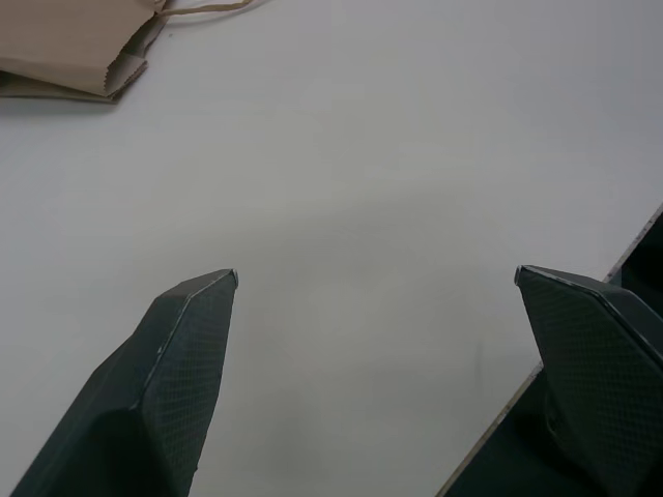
The camera sees the spot at (578,333) at a depth of 7.5 centimetres.
The camera sees the spot at (200,311) at a depth of 7.6 centimetres.
The spot at (476,361) is farther from the camera than the spot at (637,393) by 6.1 centimetres.
From the camera's viewpoint, the farther of the spot at (626,330) and the spot at (558,281) is the spot at (558,281).
